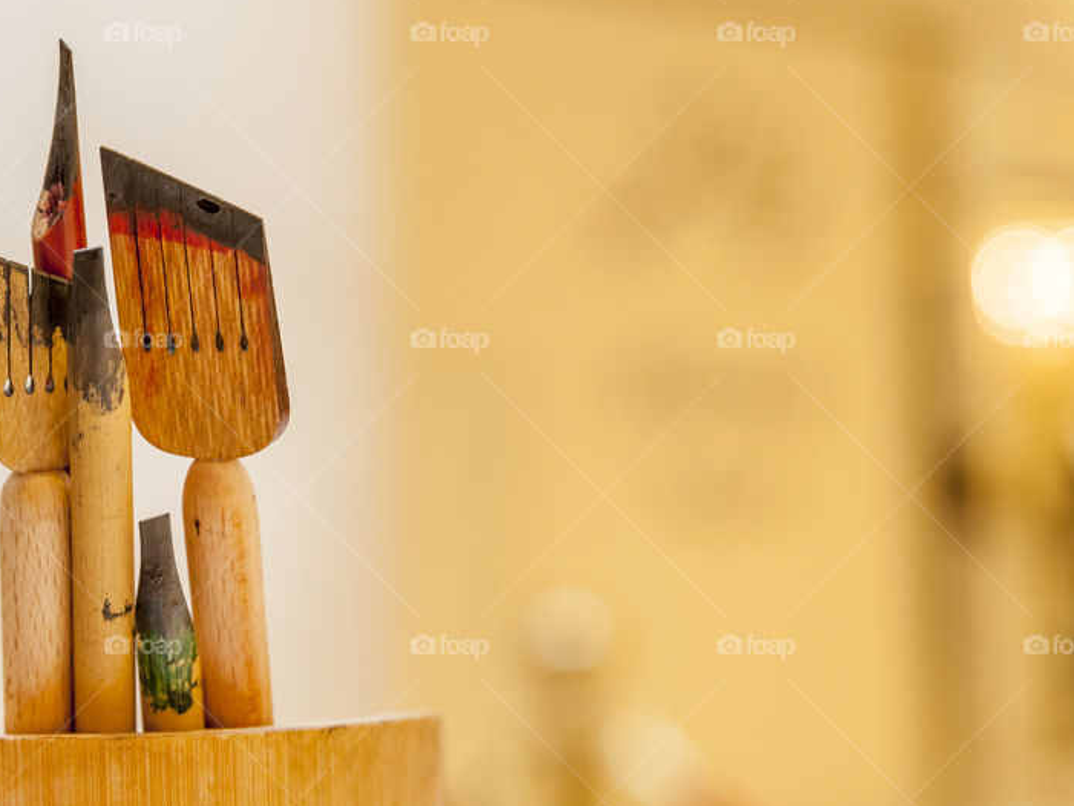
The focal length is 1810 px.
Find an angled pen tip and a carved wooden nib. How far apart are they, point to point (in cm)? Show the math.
Angled pen tip: at (60, 181), depth: about 31.5 cm
Carved wooden nib: at (195, 314), depth: about 30.1 cm
Offset across the image: about 3.5 cm
Depth offset = 31.5 - 30.1 = 1.4 cm
Distance = sqrt(offset across the image^2 + depth offset^2) = sqrt(3.5^2 + 1.4^2) = 3.8 cm
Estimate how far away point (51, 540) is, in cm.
30.2
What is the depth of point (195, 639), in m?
0.301
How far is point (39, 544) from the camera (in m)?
0.301
